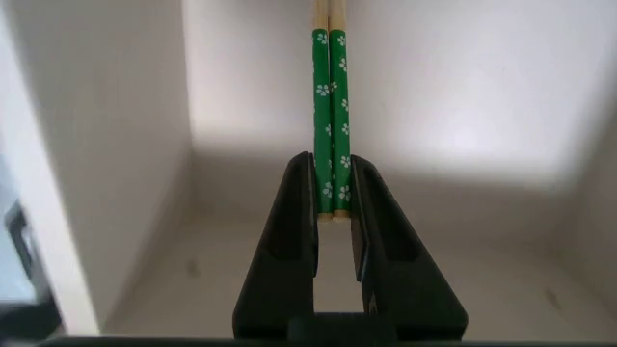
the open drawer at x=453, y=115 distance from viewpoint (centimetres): 25
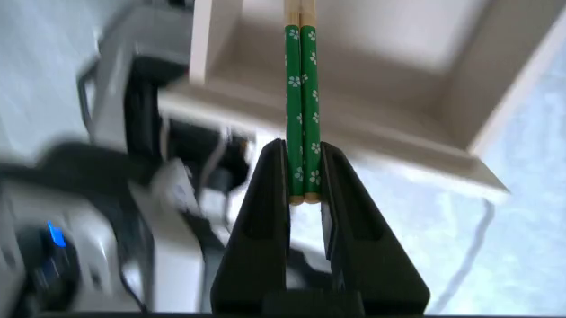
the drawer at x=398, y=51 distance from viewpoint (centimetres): 42
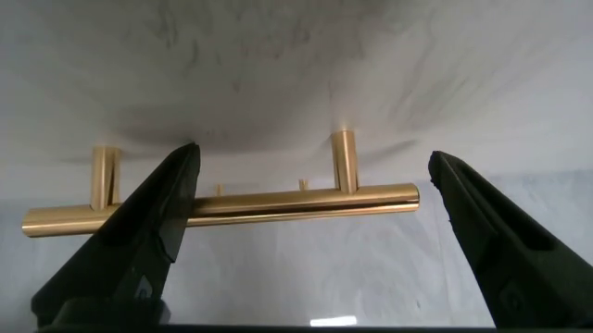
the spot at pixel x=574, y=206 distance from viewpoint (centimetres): 53
